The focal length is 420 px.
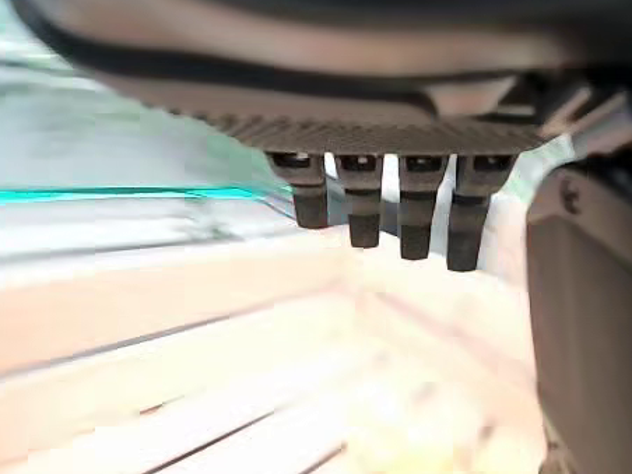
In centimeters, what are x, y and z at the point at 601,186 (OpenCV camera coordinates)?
(5.4, -1.0, 7.4)

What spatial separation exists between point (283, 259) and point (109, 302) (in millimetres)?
136

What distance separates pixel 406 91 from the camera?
60 mm

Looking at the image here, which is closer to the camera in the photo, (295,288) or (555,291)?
(555,291)

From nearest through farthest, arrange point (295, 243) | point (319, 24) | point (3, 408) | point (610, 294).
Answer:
point (319, 24) → point (610, 294) → point (3, 408) → point (295, 243)

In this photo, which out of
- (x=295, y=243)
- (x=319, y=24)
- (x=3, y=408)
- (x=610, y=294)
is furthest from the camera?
(x=295, y=243)

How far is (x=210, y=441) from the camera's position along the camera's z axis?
278 millimetres

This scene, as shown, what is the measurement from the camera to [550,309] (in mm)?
102

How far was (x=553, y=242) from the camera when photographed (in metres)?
0.095

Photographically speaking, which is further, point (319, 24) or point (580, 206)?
point (580, 206)

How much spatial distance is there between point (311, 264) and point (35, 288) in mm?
203

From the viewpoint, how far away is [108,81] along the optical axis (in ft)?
0.212

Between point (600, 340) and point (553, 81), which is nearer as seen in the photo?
point (553, 81)

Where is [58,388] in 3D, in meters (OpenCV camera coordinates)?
(-0.162, 0.097, 0.292)

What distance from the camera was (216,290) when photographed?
360 mm

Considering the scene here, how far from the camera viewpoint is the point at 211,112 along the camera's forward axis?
6.7 cm

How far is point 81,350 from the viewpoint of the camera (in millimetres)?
317

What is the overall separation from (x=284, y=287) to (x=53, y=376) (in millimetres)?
177

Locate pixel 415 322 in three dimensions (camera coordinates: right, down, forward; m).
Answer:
(0.093, 0.078, 0.380)

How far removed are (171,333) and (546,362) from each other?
296 mm

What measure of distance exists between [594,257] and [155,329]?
322 mm

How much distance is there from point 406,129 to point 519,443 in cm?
29.9

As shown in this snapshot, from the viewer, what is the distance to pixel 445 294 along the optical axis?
35.2 centimetres
